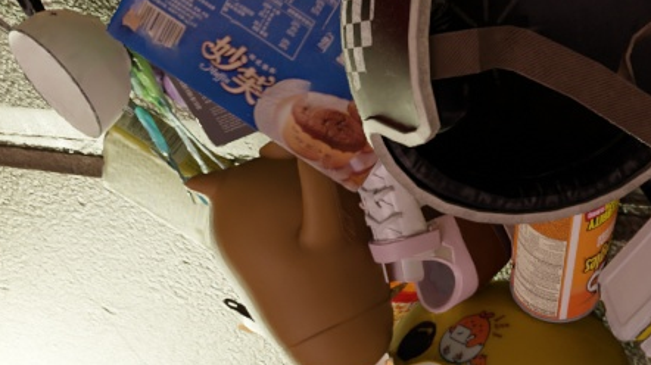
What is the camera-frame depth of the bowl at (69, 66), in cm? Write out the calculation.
Opposite edges: (29, 15), (119, 119)
Actual size across the line of sight ≈ 11.5 cm
Size in pixels = √((119 − 29)² + (119 − 15)²) = 138 px
Focal length ≈ 1350 px
Distance = focal length × actual size / size in pixels = 1350 × 11.5 / 138 = 112.5 cm
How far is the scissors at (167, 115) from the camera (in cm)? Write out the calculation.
Opposite edges: (129, 51), (227, 166)
Actual size across the line of sight ≈ 13.1 cm
Size in pixels = √((227 − 129)² + (166 − 51)²) = 151 px
Distance = focal length × actual size / size in pixels = 1350 × 13.1 / 151 = 117.1 cm
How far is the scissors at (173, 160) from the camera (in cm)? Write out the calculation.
Opposite edges: (131, 109), (205, 197)
Actual size across the line of sight ≈ 10.0 cm
Size in pixels = √((205 − 131)² + (197 − 109)²) = 115 px
Distance = focal length × actual size / size in pixels = 1350 × 10.0 / 115 = 117.4 cm
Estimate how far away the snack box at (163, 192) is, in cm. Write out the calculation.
Opposite edges: (108, 131), (211, 252)
Actual size across the line of sight ≈ 15.2 cm
Size in pixels = √((211 − 108)² + (252 − 131)²) = 159 px
Distance = focal length × actual size / size in pixels = 1350 × 15.2 / 159 = 129.1 cm
